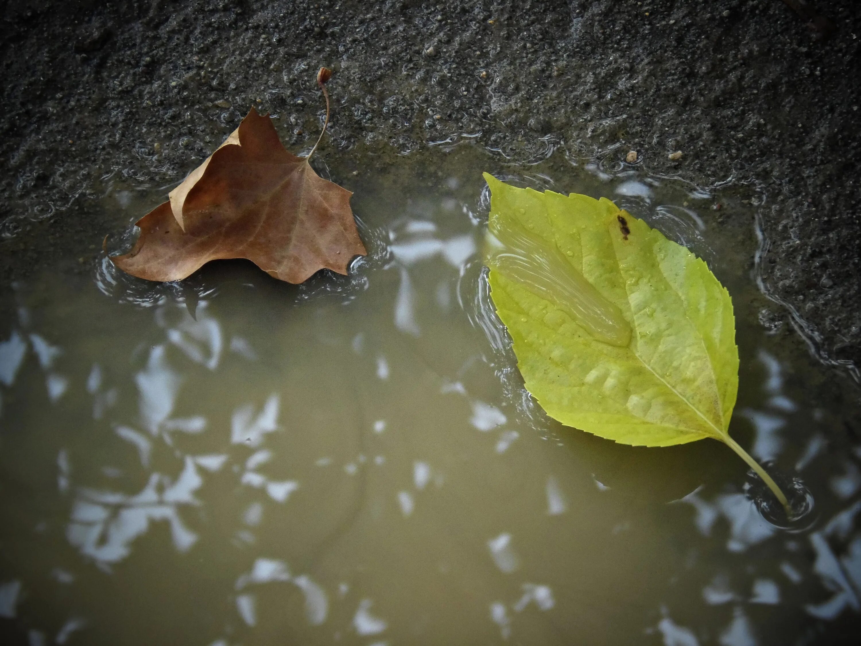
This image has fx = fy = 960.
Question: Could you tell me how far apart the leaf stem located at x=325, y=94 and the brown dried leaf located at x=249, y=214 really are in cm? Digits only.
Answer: 3.6

